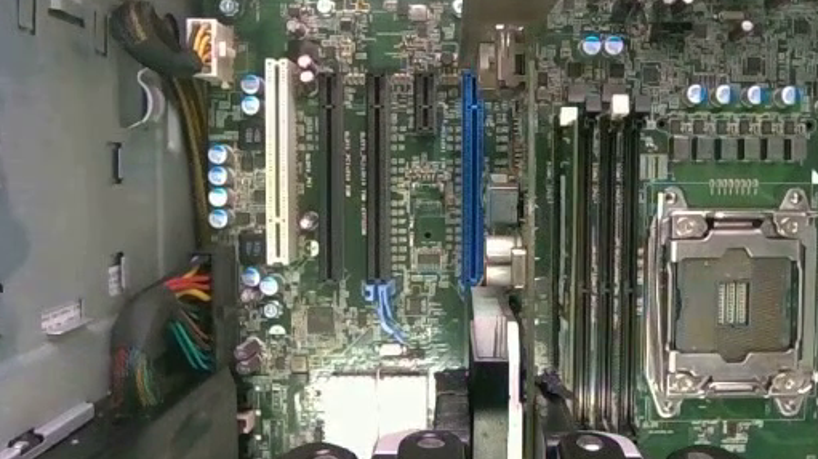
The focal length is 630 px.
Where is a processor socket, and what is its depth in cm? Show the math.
Location: (732, 271)
Edge pixels: (729, 209), (731, 395)
Size in pixels = sqrt((731 - 729)**2 + (395 - 209)**2) = 186 px
Actual size ~ 8.2 cm
Distance from the camera = focal length * actual size / size in pixels = 630 * 8.2 / 186 = 27.8 cm
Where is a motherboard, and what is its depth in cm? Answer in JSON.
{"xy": [633, 178], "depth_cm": 27.2}
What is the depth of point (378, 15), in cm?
27.2
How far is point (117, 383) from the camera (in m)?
0.208
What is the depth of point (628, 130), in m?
0.267
